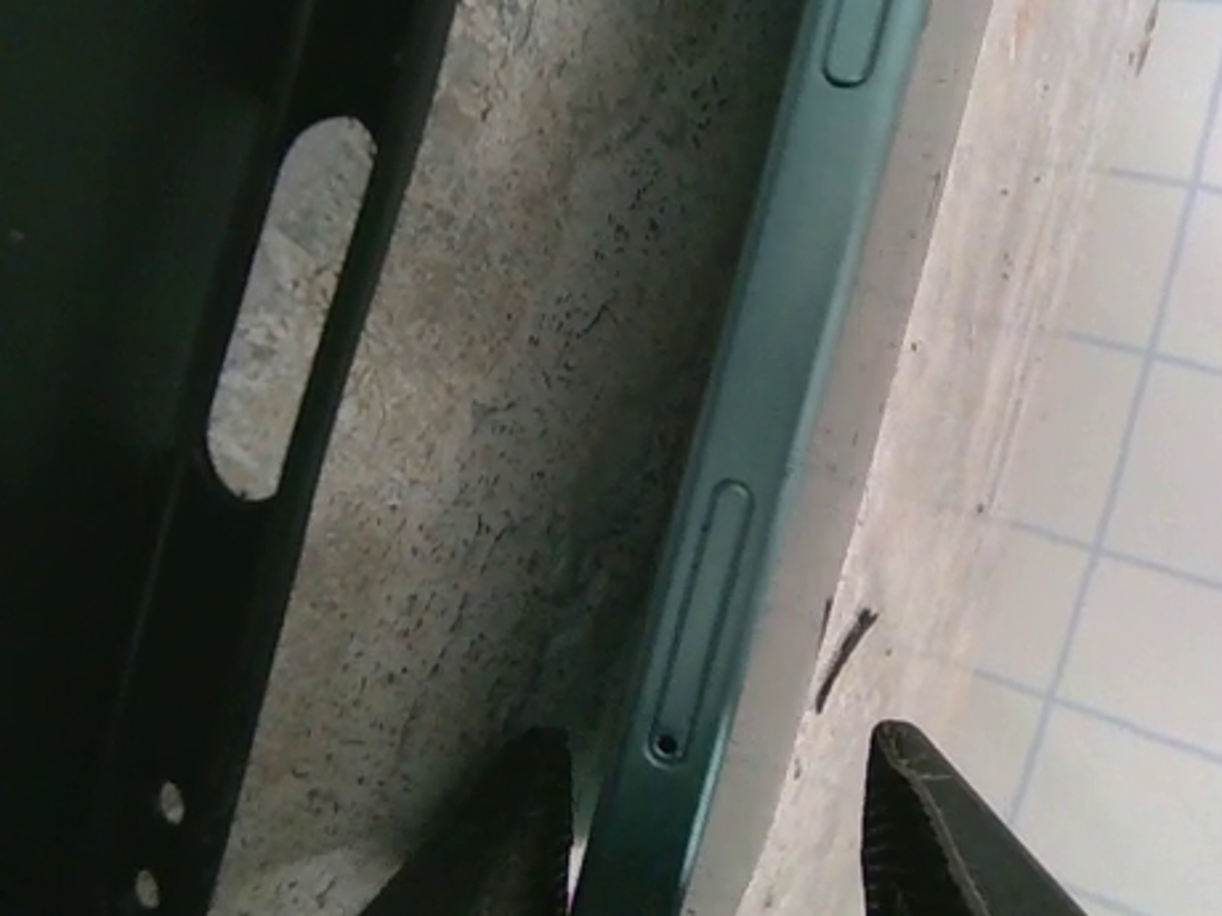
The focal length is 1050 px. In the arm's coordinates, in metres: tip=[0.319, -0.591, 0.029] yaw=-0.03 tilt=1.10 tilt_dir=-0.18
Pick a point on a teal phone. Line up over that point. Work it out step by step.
Teal phone: pixel (872, 107)
Where the gripper would land: (574, 720)
Error right in the image ~ 0.018 m
Error up in the image ~ 0.058 m
Image right, in the arm's axes = (cos(yaw), sin(yaw)) = (cos(-0.03), sin(-0.03)) = (1.000, -0.030)
Image up, in the arm's axes = (-sin(yaw), cos(yaw)) = (0.030, 1.000)
Move = error right * image right + error up * image up = 0.018 * (1.000, -0.030) + 0.058 * (0.030, 1.000) = (0.020, 0.057) m
Target = tip + move = (0.319, -0.591) + (0.020, 0.057) = (0.339, -0.534) m
Distance to move = sqrt(0.020**2 + 0.057**2) = 0.060 m
Lined up before the move (within 0.02 m)? 0.060 >= 0.02, so no
